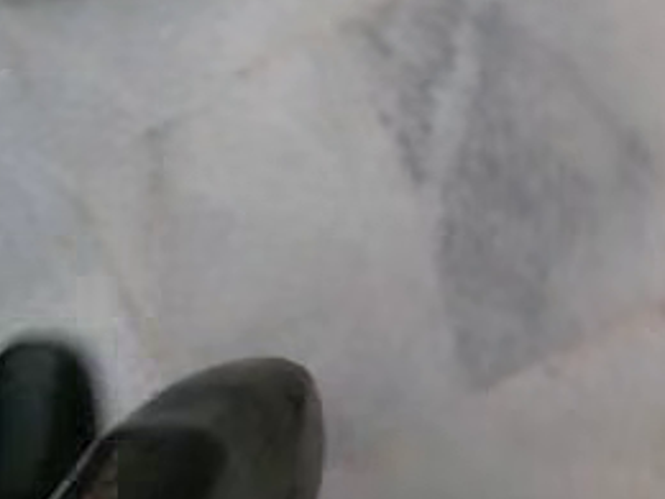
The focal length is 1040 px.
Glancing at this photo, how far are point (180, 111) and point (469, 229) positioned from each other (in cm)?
20.3

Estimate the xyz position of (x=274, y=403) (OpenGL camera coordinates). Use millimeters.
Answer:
(-5, -13, -91)

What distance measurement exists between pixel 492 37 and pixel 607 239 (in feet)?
0.473

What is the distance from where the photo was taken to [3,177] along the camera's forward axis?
0.726 meters

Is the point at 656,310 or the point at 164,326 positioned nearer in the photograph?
the point at 656,310

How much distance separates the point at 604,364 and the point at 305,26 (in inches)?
11.20

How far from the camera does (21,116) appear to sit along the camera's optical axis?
72.5 cm

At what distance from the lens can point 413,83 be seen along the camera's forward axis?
65.8cm

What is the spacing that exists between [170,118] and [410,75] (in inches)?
6.26

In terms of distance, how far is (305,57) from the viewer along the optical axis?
678 mm

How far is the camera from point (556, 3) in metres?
0.640

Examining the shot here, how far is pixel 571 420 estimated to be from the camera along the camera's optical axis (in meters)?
0.619

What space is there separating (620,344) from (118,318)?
32.4 cm

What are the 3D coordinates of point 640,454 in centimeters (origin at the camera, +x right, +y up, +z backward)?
(18.7, -12.5, -60.7)

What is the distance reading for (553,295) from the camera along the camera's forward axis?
0.628m

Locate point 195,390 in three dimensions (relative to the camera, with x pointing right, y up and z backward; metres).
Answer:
(-0.011, -0.012, -0.088)

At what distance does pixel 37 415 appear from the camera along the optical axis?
65.0cm

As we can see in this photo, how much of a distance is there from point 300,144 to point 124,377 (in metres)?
0.191

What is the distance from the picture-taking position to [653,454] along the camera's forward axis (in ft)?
1.984
